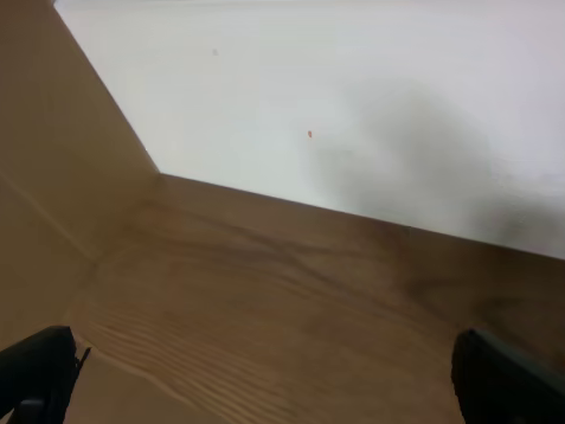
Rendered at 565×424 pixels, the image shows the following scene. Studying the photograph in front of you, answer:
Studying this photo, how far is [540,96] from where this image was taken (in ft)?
1.21

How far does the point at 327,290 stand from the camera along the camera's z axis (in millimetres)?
572

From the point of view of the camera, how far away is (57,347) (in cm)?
8.8

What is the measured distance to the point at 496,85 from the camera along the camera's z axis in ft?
1.23

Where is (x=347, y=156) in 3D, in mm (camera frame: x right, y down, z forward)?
(88, -76, 533)

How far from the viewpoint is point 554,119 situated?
0.38 m

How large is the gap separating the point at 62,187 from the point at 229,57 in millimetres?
337

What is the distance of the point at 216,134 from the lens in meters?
0.61

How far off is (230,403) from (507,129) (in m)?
0.46

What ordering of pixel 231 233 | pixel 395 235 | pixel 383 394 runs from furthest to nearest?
pixel 231 233, pixel 395 235, pixel 383 394

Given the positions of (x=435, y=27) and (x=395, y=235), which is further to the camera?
(x=395, y=235)

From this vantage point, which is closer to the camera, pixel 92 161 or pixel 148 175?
pixel 92 161

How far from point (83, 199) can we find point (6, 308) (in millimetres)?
198

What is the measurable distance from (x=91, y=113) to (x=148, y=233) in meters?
0.23

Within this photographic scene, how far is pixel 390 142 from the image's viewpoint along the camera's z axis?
484mm

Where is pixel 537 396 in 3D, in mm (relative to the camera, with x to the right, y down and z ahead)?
(42, 31, 66)

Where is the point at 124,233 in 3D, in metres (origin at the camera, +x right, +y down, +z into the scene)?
(-0.298, 0.041, 0.711)

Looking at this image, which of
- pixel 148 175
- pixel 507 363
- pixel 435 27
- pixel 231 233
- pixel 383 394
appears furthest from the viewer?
pixel 148 175

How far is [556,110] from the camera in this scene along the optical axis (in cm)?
37.2

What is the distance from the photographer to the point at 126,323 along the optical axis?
0.60 metres

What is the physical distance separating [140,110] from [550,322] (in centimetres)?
66.5

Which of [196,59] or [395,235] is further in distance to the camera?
[395,235]

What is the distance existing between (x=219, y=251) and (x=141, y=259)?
0.477ft
